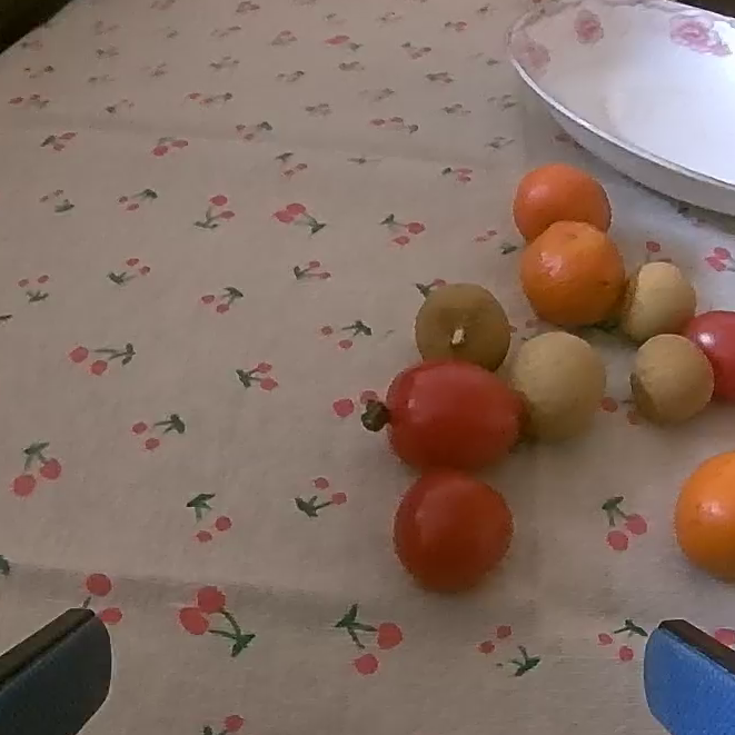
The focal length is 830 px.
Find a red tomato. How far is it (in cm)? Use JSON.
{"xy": [453, 415], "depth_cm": 21.1}
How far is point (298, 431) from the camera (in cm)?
23.1
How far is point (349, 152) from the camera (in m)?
0.315
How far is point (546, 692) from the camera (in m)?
0.189
